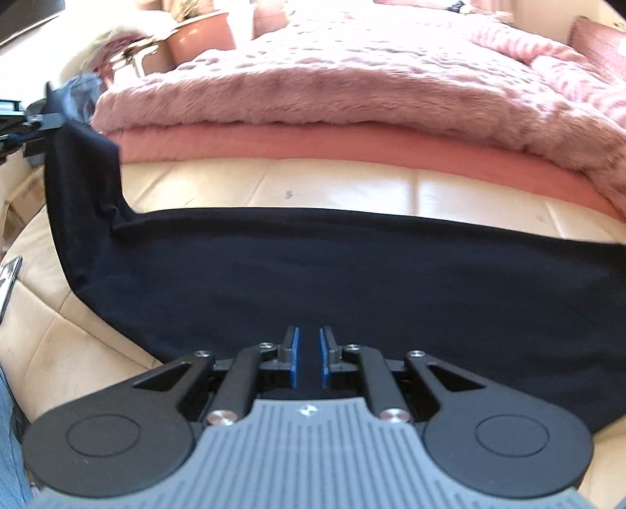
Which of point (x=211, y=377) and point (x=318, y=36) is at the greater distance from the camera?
point (x=318, y=36)

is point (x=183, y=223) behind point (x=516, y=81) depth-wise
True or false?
false

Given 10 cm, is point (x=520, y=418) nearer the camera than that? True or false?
true

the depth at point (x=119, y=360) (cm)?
approx. 22.8 cm

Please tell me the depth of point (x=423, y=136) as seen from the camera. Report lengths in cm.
approx. 39.3 cm

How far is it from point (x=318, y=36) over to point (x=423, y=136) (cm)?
approx. 100.8 cm

